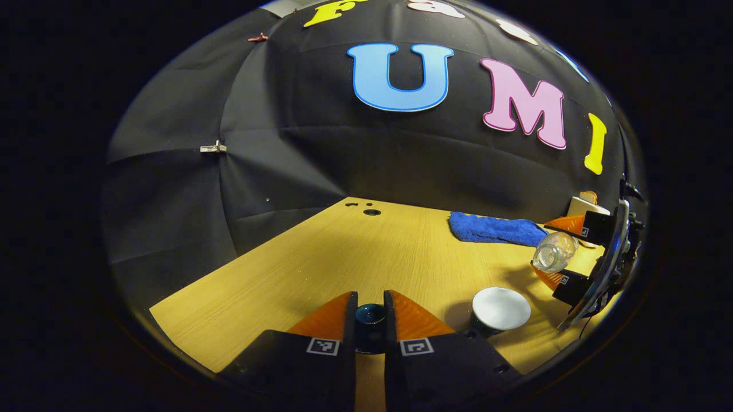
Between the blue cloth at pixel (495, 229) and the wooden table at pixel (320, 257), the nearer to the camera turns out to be the wooden table.
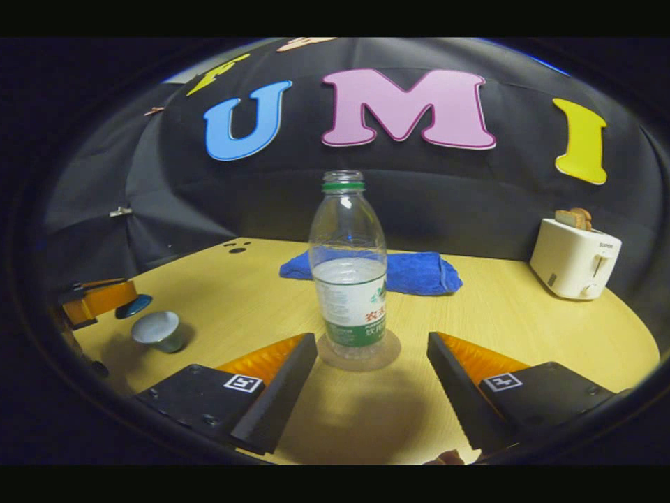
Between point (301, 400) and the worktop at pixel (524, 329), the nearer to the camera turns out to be point (301, 400).
